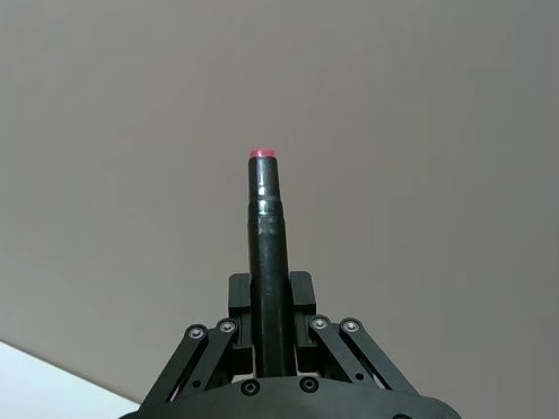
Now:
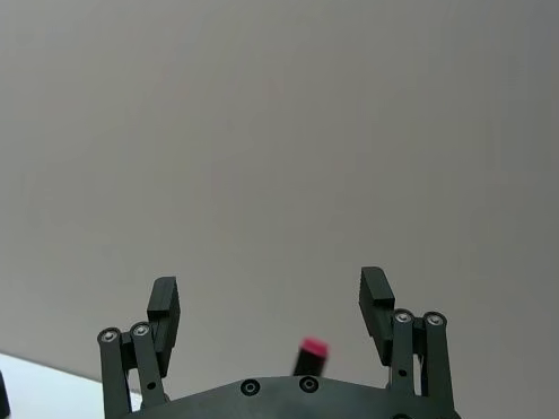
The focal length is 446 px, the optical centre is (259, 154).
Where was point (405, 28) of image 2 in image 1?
[505, 10]
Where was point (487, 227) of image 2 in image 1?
out of view
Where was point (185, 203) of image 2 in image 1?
[204, 184]
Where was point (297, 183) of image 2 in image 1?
[342, 177]
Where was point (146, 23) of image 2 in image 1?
out of view
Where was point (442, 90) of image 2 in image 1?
[538, 89]
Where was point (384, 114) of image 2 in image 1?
[461, 109]
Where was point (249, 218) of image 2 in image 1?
hidden
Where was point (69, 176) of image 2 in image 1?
[73, 135]
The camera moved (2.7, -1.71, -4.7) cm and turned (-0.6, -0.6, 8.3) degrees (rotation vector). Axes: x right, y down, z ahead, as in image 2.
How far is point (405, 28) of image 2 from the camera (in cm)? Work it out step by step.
In image 1: (505, 10)
Lens distortion: small
Without the rotation = (505, 10) rotated by (0.6, 0.6, -8.3) degrees = (488, -31)
Disparity in x = 488 - 405 = 83 px
Pixels from centre = 488 - 259 = 229 px
Depth = (focal length * move right - pixels from centre * move ahead) / disparity = (446 * 2.7 - 229 * (-4.7)) / 83 = (1204.2 - (-1076.3)) / 83 = 2280.5 / 83 = 27.5 cm
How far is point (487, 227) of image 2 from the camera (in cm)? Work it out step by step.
In image 1: out of view, so can't triangulate
Estimated depth: about 27.2 cm
